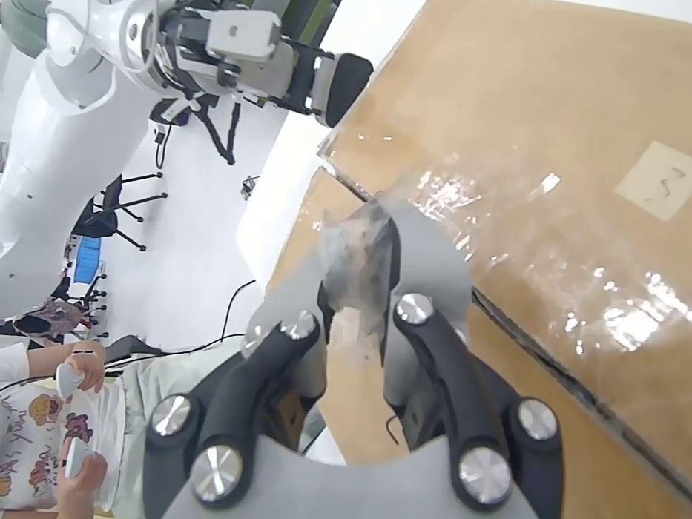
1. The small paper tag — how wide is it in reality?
2.0 cm
